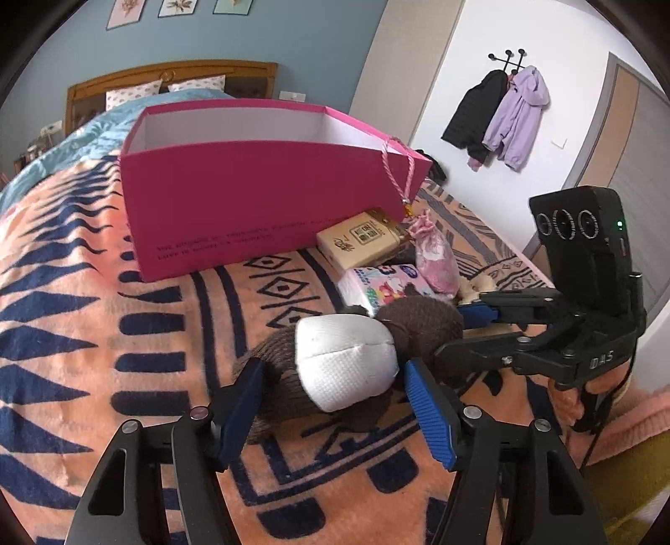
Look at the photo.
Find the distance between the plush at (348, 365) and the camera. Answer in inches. 3.9 in
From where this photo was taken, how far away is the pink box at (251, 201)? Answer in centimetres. 17.2 cm
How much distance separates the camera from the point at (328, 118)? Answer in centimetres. 34.6 cm
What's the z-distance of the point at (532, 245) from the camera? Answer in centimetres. 117.5 cm
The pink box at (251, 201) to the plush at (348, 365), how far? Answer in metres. 0.138 m
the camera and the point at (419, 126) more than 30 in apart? yes
